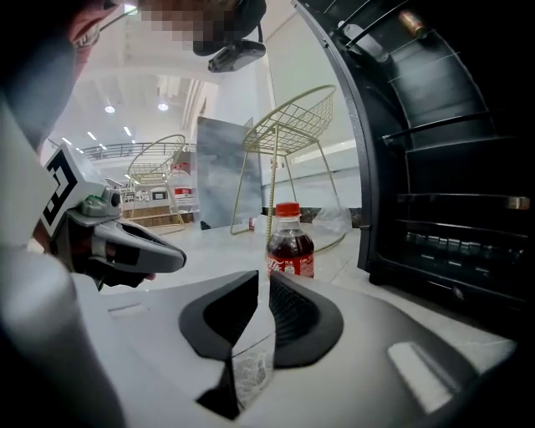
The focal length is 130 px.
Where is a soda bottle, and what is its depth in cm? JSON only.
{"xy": [289, 247], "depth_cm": 13.2}
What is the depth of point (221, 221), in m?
0.87
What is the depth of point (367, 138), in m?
0.16
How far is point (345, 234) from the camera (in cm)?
46.8
